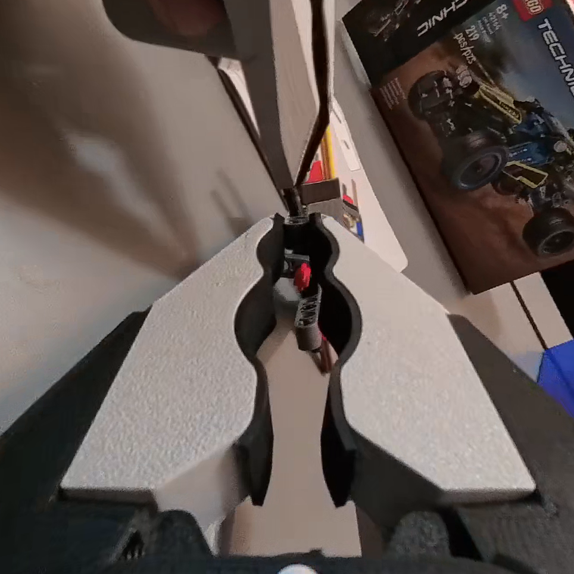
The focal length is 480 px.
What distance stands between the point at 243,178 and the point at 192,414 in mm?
154

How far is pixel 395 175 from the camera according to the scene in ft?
1.187

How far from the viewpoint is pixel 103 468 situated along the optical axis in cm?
6.8

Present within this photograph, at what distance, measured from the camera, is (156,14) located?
12.2cm

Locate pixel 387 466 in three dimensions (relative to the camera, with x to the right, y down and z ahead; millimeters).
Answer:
(14, 25, 68)

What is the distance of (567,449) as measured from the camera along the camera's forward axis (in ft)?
0.227

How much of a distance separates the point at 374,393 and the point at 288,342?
119 millimetres

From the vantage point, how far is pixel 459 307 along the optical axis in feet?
1.190

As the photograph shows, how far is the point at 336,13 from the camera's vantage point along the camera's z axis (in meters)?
0.405

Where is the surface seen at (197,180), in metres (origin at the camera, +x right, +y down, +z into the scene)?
(-0.036, -0.043, 0.189)

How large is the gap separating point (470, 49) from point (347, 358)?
0.341 metres

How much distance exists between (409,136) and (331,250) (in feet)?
0.997

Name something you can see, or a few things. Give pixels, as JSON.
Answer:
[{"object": "beam", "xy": [306, 300]}]

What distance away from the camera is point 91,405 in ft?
0.252

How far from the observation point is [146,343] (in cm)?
8.8
